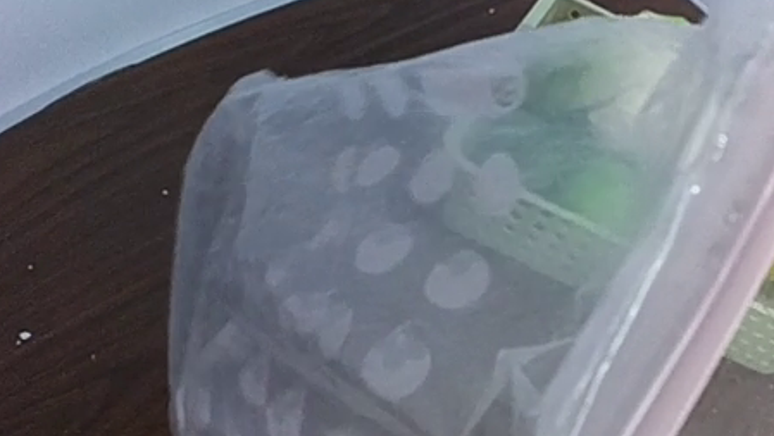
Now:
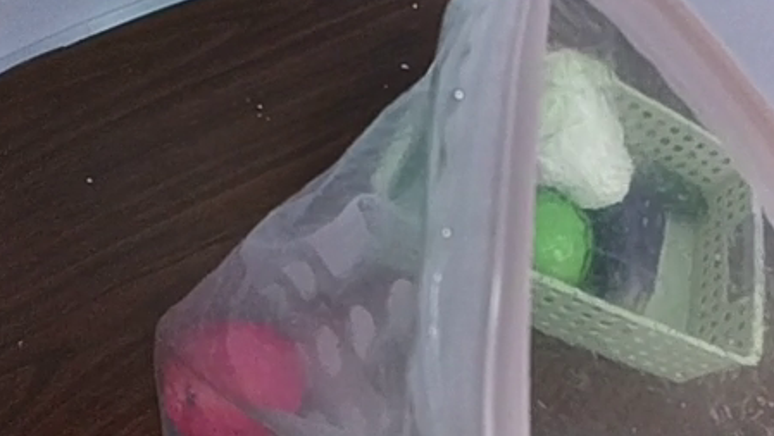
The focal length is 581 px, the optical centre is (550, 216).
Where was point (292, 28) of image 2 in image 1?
[366, 37]
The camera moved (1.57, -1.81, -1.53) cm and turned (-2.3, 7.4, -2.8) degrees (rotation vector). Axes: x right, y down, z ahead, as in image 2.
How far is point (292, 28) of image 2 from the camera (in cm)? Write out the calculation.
Match in image 1: (366, 37)
Lens distortion: too large to triangulate
Estimated depth ≈ 45.5 cm
